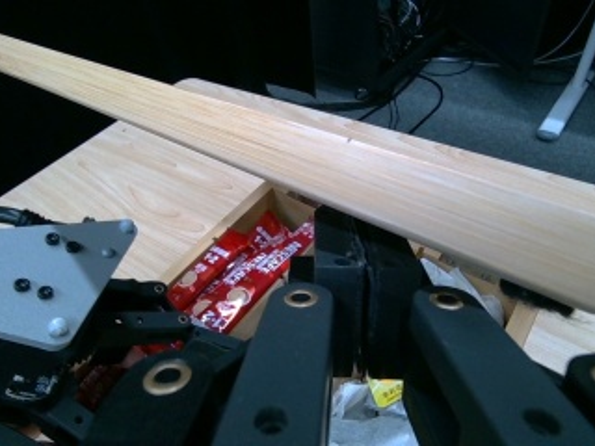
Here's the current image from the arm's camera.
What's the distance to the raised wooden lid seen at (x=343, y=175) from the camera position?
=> 7.8 centimetres
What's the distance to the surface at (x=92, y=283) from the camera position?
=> 14.9 centimetres
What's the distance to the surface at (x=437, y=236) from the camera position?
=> 6.7 centimetres
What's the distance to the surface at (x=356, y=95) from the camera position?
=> 173.5 centimetres
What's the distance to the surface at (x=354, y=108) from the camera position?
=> 168.0 centimetres
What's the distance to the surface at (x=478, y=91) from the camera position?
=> 161.4 centimetres
